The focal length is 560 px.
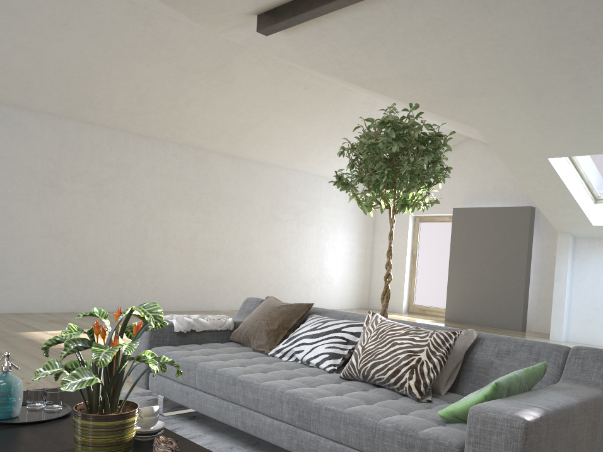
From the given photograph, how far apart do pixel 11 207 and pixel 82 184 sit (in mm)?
1014

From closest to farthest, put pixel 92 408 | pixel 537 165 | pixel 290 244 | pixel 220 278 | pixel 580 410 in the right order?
1. pixel 92 408
2. pixel 580 410
3. pixel 537 165
4. pixel 220 278
5. pixel 290 244

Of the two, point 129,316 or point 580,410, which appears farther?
point 580,410

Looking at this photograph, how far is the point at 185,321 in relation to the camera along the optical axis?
136 inches

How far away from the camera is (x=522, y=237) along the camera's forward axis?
388 inches

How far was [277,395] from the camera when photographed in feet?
7.95

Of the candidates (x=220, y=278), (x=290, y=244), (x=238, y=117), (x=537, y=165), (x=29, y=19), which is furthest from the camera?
(x=290, y=244)

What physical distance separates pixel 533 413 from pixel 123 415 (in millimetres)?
1270

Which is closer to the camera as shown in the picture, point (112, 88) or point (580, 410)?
point (580, 410)

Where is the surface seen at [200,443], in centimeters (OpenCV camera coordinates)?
(-52, 111, 281)

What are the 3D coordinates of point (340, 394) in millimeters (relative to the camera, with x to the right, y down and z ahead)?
(172, 739, 2403)

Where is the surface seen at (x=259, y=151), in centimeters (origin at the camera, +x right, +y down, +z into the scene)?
(-74, -132, 1024)

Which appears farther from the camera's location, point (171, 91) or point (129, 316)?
point (171, 91)

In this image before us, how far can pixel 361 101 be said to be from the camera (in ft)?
30.4

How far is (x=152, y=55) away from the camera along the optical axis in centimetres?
737

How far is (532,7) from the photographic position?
5024 mm

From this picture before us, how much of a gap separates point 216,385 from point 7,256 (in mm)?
6093

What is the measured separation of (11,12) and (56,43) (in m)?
0.61

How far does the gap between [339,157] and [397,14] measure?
539 cm

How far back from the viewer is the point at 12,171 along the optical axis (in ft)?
25.6

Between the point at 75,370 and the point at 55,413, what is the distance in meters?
0.64

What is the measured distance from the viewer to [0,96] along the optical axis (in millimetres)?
7614

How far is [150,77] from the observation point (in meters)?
7.76
